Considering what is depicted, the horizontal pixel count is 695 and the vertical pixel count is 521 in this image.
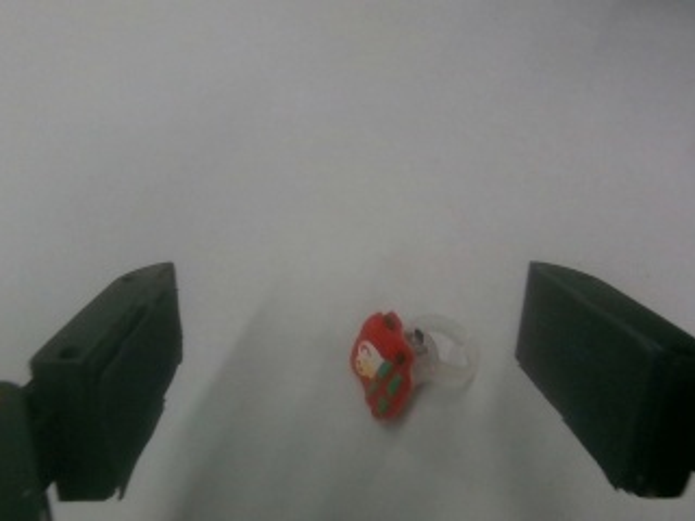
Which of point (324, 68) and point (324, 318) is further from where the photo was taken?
point (324, 68)

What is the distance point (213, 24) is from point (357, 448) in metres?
0.173

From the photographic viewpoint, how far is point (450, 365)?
0.447 ft

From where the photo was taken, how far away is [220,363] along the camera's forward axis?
12.7 centimetres

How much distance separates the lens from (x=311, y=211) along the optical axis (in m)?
0.155

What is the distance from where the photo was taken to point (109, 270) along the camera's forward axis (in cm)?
13.6

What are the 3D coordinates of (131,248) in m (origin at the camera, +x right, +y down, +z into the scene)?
(-0.067, -0.004, 0.140)

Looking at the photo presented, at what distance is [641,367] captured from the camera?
2.77 inches

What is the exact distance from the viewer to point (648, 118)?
0.641ft

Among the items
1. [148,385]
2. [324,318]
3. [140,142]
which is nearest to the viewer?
[148,385]

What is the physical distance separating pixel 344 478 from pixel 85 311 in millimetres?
77

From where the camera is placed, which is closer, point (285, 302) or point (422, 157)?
point (285, 302)

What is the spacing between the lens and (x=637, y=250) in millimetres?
164

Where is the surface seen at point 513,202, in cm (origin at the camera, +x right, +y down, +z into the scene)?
(5.6, -2.0, 16.7)

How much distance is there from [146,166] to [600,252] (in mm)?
154

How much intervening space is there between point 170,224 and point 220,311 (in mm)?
34

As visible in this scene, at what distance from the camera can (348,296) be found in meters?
0.142

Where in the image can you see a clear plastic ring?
(381, 363)
